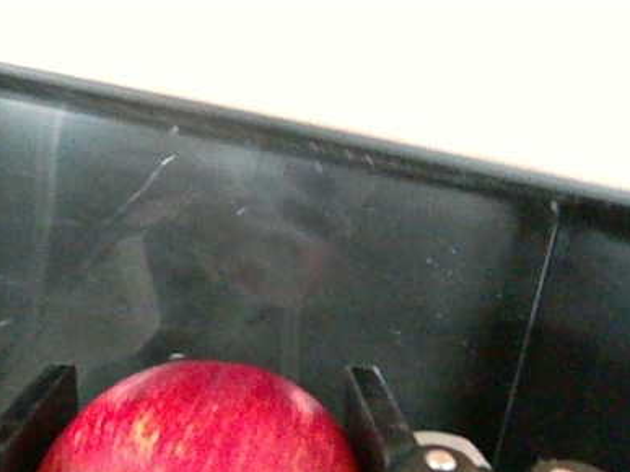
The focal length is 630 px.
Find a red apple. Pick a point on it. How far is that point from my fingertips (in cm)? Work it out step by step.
Where the fingertips would meet: at (209, 410), depth ≈ 16.4 cm
Red apple: at (199, 458), depth ≈ 10.5 cm
Ahead = object depth − fingertip depth = 10.5 − 16.4 = -5.9 cm
Right of the fingertips ≈ 0.2 cm
Down from the fingertips ≈ -1.4 cm
Straight-line distance = √(ahead² + right² + down²) = √((-5.9)² + 0.2² + (-1.4)²) = 6.1 cm
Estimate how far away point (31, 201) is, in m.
0.291
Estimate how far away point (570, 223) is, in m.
0.262
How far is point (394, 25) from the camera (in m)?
0.269
